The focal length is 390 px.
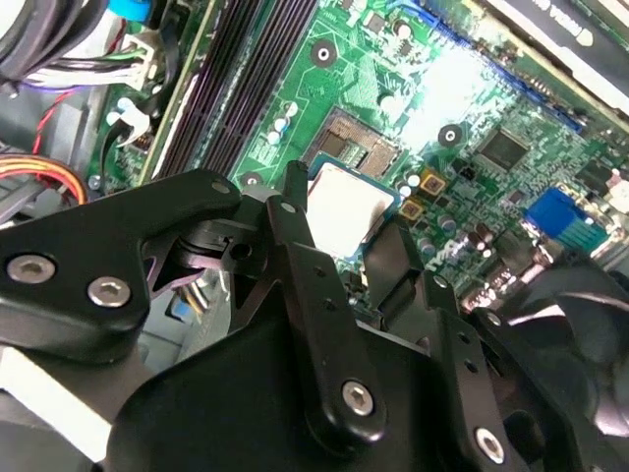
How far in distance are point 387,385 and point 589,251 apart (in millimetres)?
175

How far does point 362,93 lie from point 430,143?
0.04m

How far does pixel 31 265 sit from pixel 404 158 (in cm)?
17.5

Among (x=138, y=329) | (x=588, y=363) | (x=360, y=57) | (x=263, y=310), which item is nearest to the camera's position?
(x=138, y=329)

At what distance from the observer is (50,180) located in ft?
0.63

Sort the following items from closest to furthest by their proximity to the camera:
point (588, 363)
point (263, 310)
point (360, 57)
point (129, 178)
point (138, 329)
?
1. point (138, 329)
2. point (263, 310)
3. point (588, 363)
4. point (360, 57)
5. point (129, 178)

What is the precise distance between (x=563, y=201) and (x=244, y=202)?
0.18 meters

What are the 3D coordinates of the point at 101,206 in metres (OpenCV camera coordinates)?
(-0.044, -0.006, 0.080)

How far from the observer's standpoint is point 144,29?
0.550 feet

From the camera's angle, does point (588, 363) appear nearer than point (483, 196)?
Yes

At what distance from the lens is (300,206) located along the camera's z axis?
0.12 m

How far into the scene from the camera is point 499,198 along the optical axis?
0.22 meters

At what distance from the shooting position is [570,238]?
19.7cm

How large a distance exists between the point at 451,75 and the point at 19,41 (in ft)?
0.55

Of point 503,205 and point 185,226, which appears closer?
point 185,226

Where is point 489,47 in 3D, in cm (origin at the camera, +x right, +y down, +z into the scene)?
(6.3, -6.6, 13.7)

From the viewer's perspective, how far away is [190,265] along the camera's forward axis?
4.10 inches

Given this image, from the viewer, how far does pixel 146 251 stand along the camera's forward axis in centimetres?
8.3

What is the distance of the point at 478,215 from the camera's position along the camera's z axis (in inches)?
8.78

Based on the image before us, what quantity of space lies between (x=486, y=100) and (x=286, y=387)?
6.90 inches

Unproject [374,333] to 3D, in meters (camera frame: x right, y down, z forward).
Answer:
(0.014, 0.023, 0.089)

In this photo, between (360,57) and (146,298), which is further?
(360,57)

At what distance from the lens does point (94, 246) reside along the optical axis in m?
0.07
